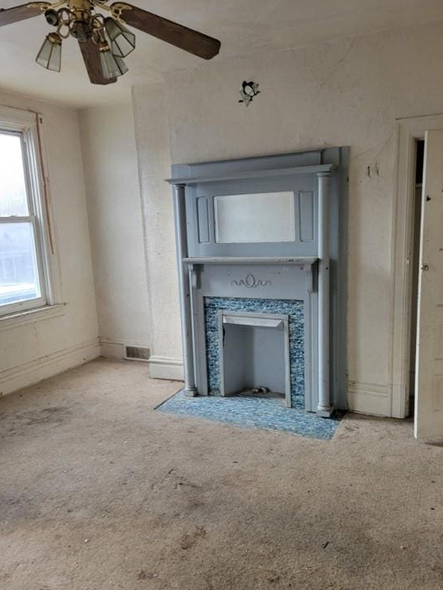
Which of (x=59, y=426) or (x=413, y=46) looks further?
(x=59, y=426)

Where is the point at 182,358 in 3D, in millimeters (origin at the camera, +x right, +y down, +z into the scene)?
(-342, 558, 3760)

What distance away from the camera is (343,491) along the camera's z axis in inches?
85.7

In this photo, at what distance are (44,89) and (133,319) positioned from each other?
2165mm

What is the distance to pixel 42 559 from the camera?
72.4 inches

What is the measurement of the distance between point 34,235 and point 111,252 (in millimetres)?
739

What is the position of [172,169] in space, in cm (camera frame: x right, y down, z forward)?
(-38, -97, 334)

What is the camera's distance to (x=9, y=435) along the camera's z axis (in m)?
2.92

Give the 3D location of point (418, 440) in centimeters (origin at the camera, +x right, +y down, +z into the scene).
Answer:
(121, 89, 262)

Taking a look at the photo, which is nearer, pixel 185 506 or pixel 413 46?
pixel 185 506

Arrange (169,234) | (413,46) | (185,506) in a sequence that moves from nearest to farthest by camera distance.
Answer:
(185,506) < (413,46) < (169,234)

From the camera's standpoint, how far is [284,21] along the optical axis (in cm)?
242

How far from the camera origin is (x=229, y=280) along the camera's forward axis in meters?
3.22

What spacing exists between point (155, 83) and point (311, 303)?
2.13m

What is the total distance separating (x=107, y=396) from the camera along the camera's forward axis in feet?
11.6

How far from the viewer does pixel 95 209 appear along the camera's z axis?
171 inches

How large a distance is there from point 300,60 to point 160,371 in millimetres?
2687

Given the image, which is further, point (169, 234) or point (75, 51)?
point (169, 234)

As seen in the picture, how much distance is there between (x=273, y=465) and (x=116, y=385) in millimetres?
1800

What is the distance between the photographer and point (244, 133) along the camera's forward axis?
3048mm

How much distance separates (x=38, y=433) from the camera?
9.66ft

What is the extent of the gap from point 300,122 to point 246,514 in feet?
7.85

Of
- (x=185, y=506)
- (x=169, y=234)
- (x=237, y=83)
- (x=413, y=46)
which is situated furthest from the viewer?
(x=169, y=234)
